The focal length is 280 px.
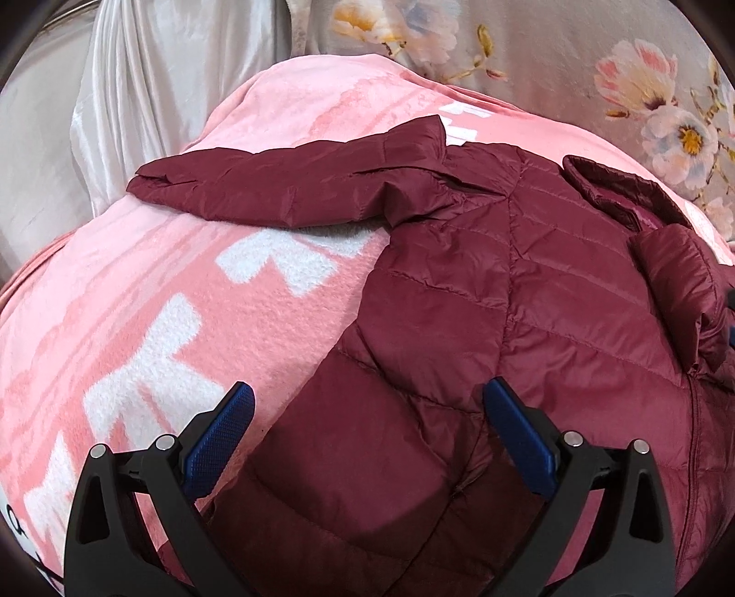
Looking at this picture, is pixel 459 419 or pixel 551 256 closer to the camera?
pixel 459 419

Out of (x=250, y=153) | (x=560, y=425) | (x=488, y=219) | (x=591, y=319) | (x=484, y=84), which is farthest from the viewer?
(x=484, y=84)

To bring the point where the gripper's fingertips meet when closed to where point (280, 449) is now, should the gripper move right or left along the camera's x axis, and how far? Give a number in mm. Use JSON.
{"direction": "left", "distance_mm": 33}

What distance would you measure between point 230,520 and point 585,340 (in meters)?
0.19

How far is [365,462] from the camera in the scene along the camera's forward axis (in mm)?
94

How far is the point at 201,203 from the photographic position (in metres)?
0.22

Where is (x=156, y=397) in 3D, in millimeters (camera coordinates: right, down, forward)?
(-115, 54, 117)

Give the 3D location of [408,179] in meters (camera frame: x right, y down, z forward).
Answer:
(0.028, -0.080, 0.179)

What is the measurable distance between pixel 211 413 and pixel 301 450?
0.04 m

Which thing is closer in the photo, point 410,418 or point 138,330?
point 410,418

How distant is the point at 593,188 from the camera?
0.722 feet

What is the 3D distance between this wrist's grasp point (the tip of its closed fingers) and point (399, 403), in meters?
0.03

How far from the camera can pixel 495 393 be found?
0.10m

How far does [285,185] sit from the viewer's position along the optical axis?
0.695ft

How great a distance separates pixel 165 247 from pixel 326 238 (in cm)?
14.7

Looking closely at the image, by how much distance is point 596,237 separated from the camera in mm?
179

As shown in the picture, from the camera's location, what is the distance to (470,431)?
0.10 m

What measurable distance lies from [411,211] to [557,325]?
0.370 ft

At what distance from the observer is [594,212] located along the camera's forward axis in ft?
0.68

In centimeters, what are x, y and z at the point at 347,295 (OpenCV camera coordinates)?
(-1.1, -0.2, 16.1)

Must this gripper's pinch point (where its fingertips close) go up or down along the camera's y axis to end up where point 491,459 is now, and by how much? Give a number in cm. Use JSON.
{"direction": "down", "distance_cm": 2.8}

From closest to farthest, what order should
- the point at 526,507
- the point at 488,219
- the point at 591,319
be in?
1. the point at 526,507
2. the point at 591,319
3. the point at 488,219

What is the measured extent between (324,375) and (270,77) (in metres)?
0.55

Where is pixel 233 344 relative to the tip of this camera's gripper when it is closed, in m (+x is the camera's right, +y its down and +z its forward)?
(-0.072, -0.010, 0.010)

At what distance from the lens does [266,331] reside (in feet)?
0.48

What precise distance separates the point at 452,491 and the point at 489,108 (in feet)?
1.93

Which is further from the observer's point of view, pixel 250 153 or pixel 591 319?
pixel 250 153
